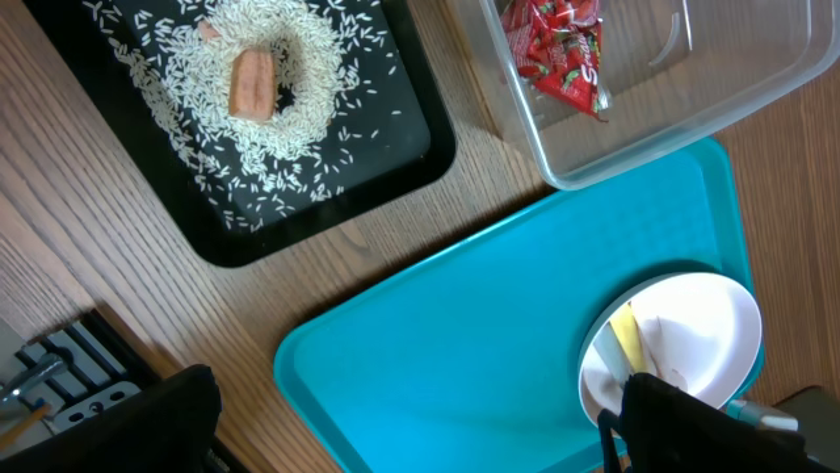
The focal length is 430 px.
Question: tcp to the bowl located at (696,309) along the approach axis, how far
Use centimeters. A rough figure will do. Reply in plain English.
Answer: Estimated 26 cm.

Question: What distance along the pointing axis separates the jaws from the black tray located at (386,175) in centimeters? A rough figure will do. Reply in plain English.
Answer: It's 23 cm.

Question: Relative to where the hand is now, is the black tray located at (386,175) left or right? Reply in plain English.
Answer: Left.

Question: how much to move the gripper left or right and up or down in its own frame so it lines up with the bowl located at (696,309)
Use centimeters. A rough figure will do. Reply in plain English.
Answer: It's 26 cm right and 16 cm down in the gripper's frame.

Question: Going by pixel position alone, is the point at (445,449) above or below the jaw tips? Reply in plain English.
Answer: The point at (445,449) appears below the jaw tips in the picture.

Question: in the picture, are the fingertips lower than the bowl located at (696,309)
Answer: Yes.

